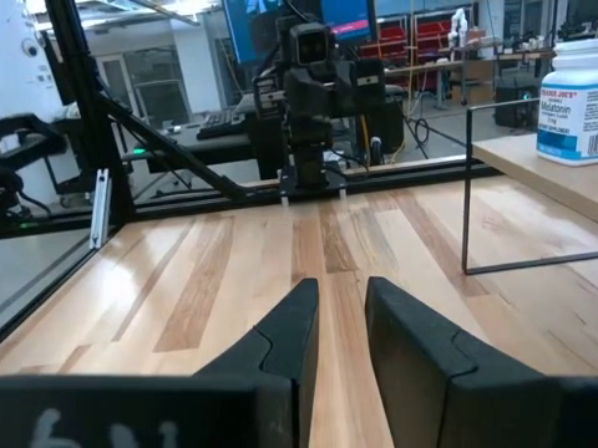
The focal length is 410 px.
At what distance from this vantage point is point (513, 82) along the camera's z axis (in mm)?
3509

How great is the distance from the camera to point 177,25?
3.654 metres

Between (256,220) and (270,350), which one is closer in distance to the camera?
(270,350)

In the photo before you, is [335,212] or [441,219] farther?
[335,212]

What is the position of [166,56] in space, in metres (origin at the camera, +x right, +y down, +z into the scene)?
(-1.207, -1.527, 3.717)

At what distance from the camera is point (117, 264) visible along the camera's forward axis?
0.600 m

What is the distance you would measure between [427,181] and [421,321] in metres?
0.704

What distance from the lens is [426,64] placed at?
368.0cm

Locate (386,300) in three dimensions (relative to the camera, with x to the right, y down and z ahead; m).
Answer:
(0.020, 0.017, 0.091)

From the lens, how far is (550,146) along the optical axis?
0.303 metres

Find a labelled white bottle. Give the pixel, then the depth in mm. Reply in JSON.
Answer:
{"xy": [586, 113], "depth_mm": 270}

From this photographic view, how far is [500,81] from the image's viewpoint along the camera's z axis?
356.7cm

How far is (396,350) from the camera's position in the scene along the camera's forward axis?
0.280 feet

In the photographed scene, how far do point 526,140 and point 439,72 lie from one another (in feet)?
12.357

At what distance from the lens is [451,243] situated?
0.515 m

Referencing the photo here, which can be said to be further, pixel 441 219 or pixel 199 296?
pixel 441 219

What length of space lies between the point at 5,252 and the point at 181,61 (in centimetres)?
342.2

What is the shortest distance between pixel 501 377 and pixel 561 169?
28.2 cm
